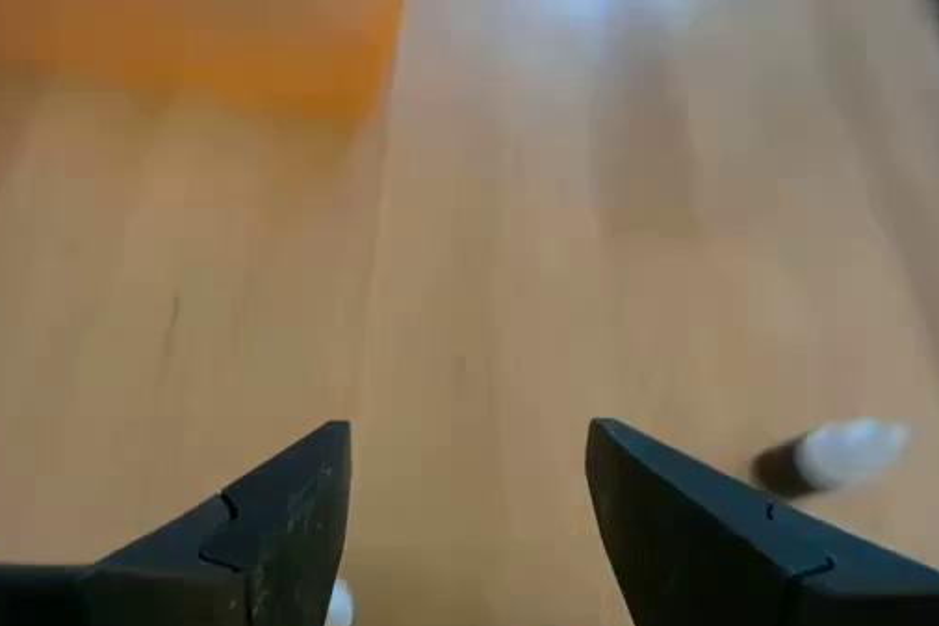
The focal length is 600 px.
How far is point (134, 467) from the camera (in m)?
0.18
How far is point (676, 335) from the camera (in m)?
0.23
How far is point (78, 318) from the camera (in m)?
0.19
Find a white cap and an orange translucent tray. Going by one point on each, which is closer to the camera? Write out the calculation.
White cap: pixel (847, 452), depth: about 19.3 cm
Orange translucent tray: pixel (277, 54), depth: about 22.6 cm
Comparison: 19.3 < 22.6
Closer: white cap
